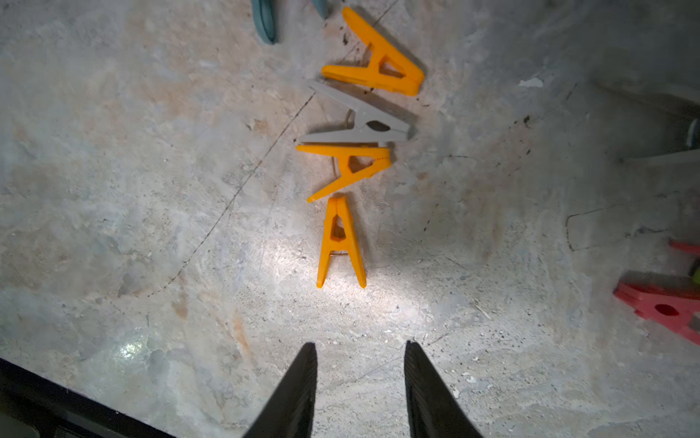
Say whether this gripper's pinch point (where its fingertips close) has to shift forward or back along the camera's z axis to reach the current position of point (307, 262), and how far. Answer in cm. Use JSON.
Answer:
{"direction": "forward", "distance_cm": 5.2}

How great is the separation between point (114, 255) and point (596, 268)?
0.288 meters

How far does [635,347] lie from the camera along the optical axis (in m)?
0.140

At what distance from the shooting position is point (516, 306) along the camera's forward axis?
14.2 cm

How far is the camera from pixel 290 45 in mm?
127

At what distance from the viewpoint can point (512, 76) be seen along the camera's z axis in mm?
122

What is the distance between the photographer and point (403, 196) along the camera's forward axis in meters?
0.137

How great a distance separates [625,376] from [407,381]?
0.501 feet

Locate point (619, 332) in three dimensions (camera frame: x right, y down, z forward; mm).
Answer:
(151, 61, 139)

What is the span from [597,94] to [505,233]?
0.248 feet

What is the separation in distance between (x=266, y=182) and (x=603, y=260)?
0.624 ft

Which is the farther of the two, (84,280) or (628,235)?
(84,280)

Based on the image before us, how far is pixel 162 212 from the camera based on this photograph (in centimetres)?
14.9

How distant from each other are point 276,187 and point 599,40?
17.4cm

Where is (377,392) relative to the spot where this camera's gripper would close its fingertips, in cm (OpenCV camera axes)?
(1.5, 5.5, 6.4)

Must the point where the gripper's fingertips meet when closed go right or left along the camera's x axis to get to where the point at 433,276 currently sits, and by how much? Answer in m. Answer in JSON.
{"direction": "right", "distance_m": 0.046}

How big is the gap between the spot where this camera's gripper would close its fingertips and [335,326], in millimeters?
61

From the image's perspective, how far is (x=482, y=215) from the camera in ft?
0.442

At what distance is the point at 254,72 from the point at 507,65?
12.9 cm

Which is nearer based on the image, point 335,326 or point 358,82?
point 358,82

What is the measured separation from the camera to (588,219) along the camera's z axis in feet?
0.429

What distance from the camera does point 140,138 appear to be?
14.2cm

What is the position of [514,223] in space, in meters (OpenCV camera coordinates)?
(0.088, 0.003, 0.134)

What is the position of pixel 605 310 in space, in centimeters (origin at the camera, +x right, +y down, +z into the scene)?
(14.2, 4.9, 13.8)

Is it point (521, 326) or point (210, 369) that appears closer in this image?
point (521, 326)
